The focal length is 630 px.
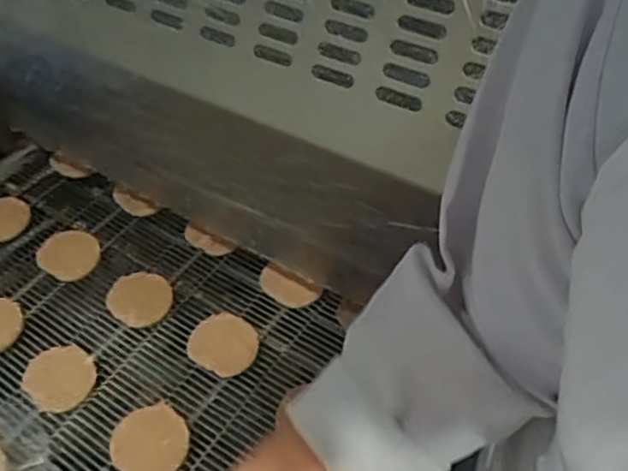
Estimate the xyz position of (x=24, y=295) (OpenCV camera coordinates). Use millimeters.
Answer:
(-317, 66, 692)

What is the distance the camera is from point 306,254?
0.62 metres

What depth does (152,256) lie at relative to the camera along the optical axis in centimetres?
73.3

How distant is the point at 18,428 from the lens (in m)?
0.59

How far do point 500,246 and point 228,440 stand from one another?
0.37 meters

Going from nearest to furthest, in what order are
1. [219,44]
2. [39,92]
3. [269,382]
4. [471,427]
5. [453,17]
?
1. [471,427]
2. [453,17]
3. [219,44]
4. [269,382]
5. [39,92]

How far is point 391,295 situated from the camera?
409 mm

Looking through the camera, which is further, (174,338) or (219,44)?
(174,338)

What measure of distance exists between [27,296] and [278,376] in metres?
0.29

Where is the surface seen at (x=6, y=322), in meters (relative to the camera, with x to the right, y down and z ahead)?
(-0.321, 0.091, 0.658)

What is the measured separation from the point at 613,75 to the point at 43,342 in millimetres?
603

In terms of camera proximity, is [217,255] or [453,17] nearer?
[453,17]

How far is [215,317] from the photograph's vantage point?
0.66m

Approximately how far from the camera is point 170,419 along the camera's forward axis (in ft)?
1.95

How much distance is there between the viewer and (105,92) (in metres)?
0.62

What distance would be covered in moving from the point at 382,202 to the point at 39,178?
0.52 metres

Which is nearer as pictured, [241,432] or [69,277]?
[241,432]

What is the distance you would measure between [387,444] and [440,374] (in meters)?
0.06

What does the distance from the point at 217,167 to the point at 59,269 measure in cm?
24.3

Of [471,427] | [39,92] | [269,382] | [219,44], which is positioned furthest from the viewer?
[39,92]

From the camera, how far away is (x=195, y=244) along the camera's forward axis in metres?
0.74

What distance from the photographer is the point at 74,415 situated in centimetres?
60.2

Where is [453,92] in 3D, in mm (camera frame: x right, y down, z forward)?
(102, -104, 462)
